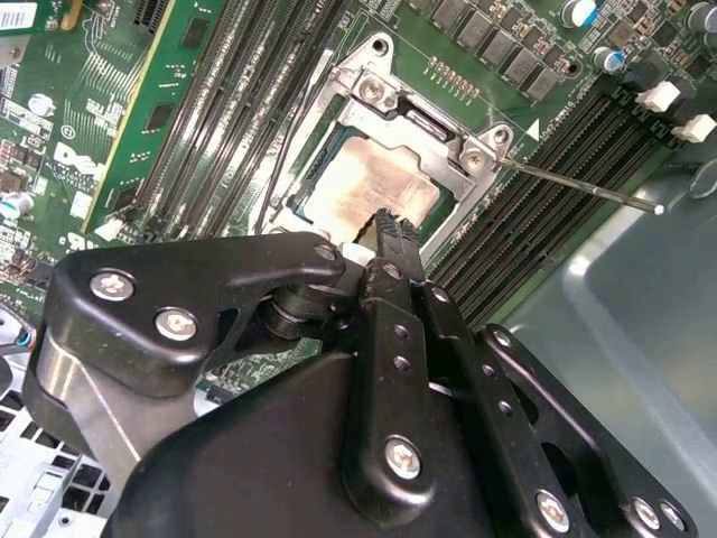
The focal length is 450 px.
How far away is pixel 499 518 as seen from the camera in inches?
2.61

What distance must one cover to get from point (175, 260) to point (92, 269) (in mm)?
15

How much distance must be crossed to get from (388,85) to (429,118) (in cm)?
1.9

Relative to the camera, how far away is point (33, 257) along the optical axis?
194 mm

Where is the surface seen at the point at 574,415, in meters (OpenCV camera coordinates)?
(0.049, 0.034, 0.100)

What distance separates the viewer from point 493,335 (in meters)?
0.119

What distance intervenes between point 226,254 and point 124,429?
0.041m

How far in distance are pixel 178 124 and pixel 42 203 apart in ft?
0.237

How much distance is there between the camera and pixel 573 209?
0.184 metres

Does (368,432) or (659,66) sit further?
(659,66)

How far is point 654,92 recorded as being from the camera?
14.4 cm

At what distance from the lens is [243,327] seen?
9.9 cm

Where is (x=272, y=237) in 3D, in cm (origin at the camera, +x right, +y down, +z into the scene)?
(-2.0, -0.7, 10.8)

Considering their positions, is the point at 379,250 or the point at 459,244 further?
the point at 459,244

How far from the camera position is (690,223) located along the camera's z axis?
160mm

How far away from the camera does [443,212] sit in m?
0.181

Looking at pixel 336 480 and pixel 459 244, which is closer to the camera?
pixel 336 480
